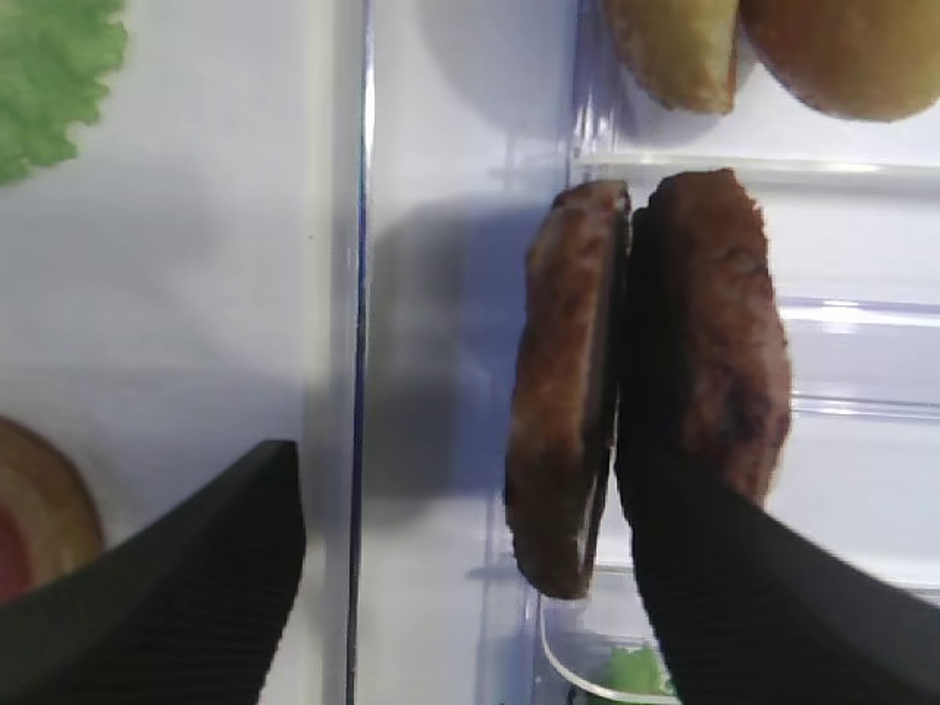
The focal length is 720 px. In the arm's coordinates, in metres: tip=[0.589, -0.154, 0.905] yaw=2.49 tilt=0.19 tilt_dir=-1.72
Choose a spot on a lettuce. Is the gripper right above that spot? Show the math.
Lettuce: pixel (60, 44)
Where the gripper would land: (498, 352)
Error right in the picture ≈ -0.120 m
Error up in the picture ≈ 0.083 m
Picture right, in the arm's axes = (cos(yaw), sin(yaw)) = (cos(2.49), sin(2.49)) = (-0.795, 0.606)
Picture up, in the arm's axes = (-sin(yaw), cos(yaw)) = (-0.606, -0.795)
Move = error right × picture right + error up × picture up = -0.120 × (-0.795, 0.606) + 0.083 × (-0.606, -0.795) = (0.045, -0.139) m
Target = tip + move = (0.589, -0.154) + (0.045, -0.139) = (0.634, -0.293) m
Length of the move = √(0.045² + (-0.139)²) = 0.146 m
Lined up (within 0.02 m)? 0.146 ≥ 0.02, so no
